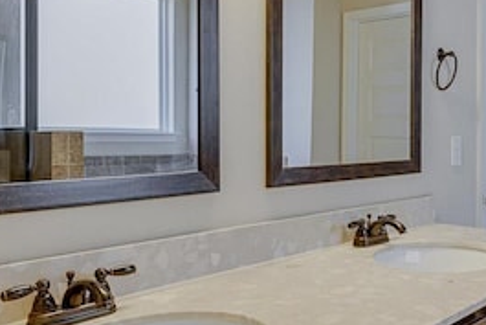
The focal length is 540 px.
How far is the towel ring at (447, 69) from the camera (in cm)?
212.8
